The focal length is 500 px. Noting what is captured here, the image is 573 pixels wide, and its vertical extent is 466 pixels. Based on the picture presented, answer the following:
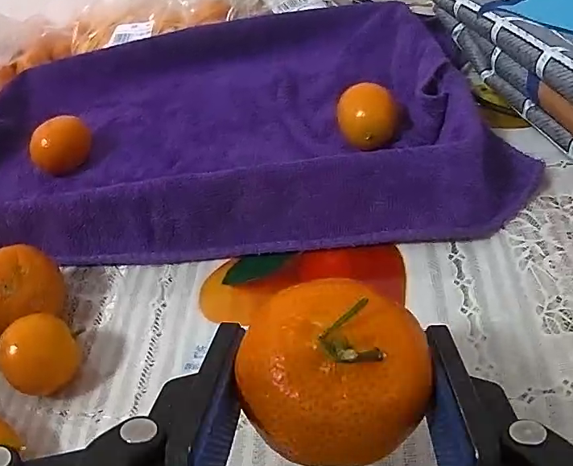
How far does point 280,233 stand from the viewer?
0.205m

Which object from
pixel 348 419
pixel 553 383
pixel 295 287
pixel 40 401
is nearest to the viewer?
pixel 348 419

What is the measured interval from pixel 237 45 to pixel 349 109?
159mm

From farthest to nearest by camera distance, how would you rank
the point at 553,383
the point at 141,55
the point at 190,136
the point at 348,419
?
the point at 141,55, the point at 190,136, the point at 553,383, the point at 348,419

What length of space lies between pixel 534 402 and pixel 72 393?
0.551 feet

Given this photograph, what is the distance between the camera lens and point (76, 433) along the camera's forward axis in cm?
16.1

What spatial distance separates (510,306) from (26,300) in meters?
0.190

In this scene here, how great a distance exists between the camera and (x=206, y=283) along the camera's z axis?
208 mm

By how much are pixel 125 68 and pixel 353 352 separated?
0.348 meters

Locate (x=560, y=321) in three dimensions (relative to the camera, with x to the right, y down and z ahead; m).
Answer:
(0.098, 0.033, 0.158)

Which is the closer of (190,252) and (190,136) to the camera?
(190,252)

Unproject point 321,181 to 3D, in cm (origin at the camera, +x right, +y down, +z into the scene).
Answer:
(1.4, -2.0, 19.4)

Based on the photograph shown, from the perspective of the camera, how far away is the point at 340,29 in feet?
1.117

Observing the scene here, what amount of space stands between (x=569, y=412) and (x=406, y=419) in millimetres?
80

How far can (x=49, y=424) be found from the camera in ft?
0.543

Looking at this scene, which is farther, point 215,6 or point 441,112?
point 215,6

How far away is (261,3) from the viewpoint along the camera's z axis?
0.381 m

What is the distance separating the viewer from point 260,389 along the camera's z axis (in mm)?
95

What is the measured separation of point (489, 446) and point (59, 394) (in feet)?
0.539

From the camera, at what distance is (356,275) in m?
0.195

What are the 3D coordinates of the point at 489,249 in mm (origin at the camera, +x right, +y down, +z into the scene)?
(83, 7, 191)

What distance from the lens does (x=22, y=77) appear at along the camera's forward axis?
373mm
